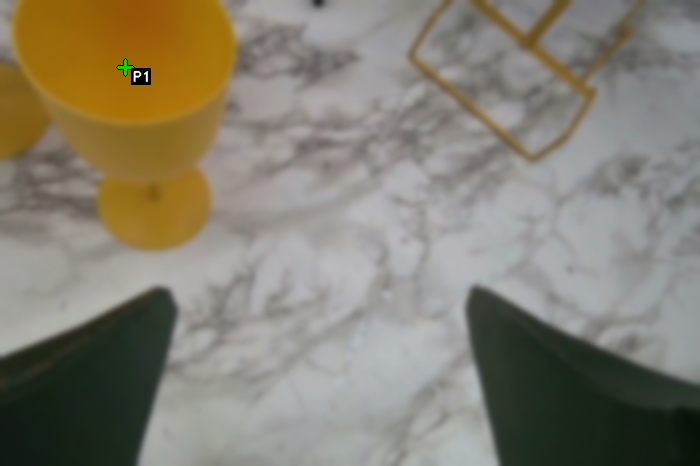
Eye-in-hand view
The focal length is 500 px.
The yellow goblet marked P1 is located 0.179 m from the end effector's fingertips.
